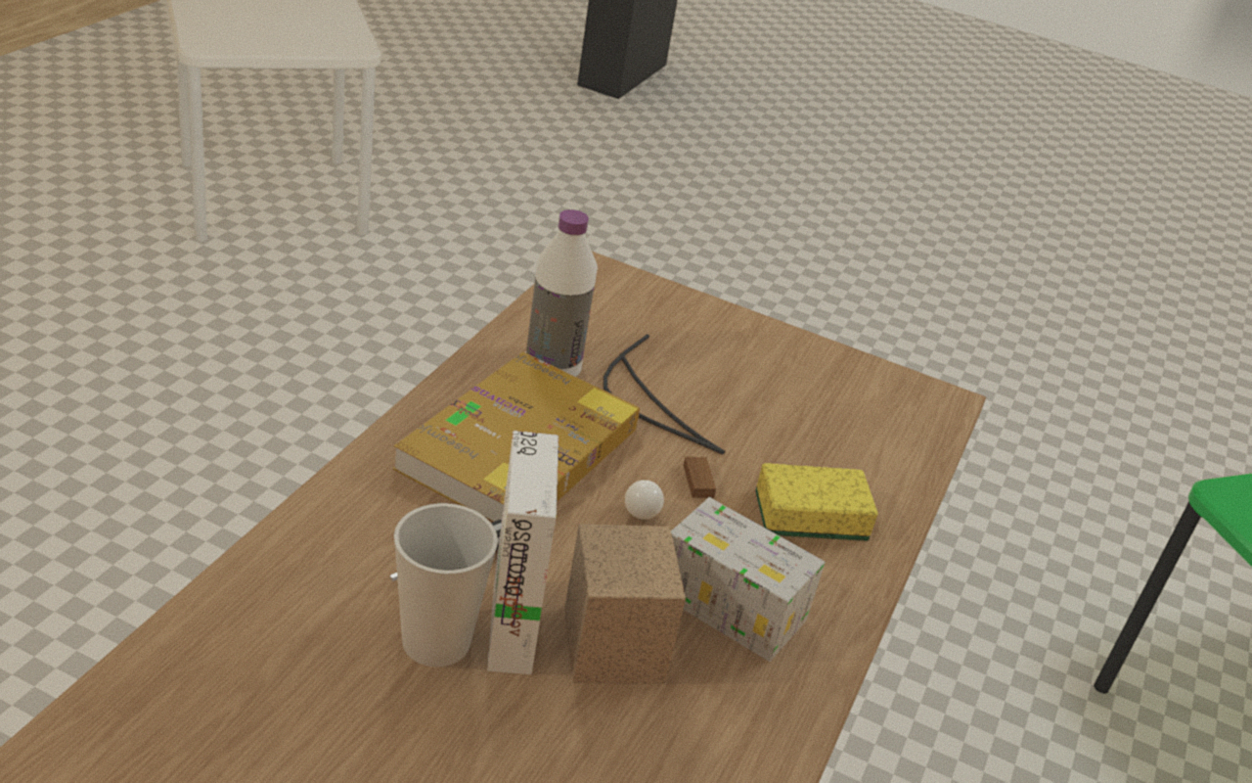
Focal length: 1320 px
**Now find how far the book at pixel (486, 424) is from the box at pixel (623, 604). (Unit: m) No need to be exact.**
0.3

**what is distance of the bottle at pixel (562, 296) to the camera
(Unit: m) No need to be exact.**
1.3

**Where along the depth axis is the book at pixel (486, 424), counting from the camera? (Unit: m) No need to be exact.**
1.3

**I'd like to know the distance between pixel (559, 371) and pixel (698, 21). (Unit: m) No need to be exact.**
3.7

**Where along the depth axis is the box at pixel (623, 604), counting from the camera? (Unit: m) No need to be exact.**
1.0

**Out of pixel (700, 461) and pixel (238, 629), which is closer in?**
pixel (238, 629)

**The block at pixel (699, 478) — depth? (Unit: m) No need to be exact.**
1.3

